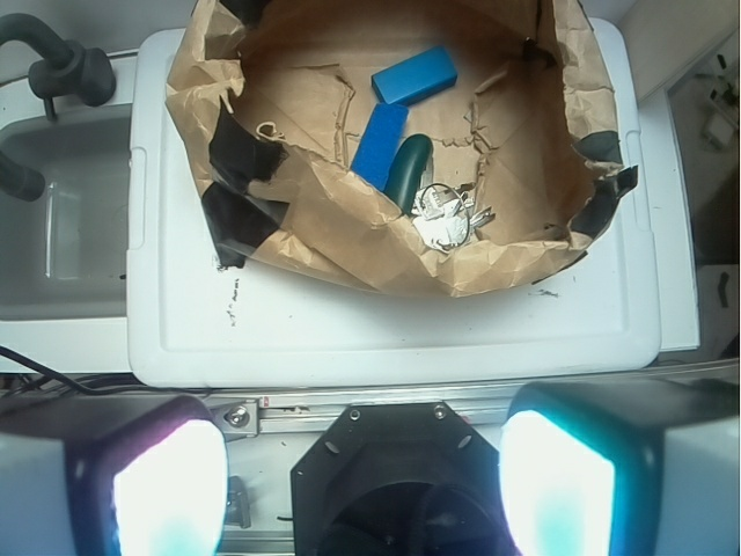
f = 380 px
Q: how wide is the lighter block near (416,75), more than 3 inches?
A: no
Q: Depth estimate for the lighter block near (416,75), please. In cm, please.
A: Close to 29.1 centimeters.
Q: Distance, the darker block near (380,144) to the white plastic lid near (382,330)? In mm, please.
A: That's roughly 138 millimeters.
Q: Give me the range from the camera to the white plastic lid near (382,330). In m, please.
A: I'd say 0.283 meters.
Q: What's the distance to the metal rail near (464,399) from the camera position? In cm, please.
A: 28.3 centimeters from the camera.
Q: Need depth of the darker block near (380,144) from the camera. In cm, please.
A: Approximately 28.1 centimeters.
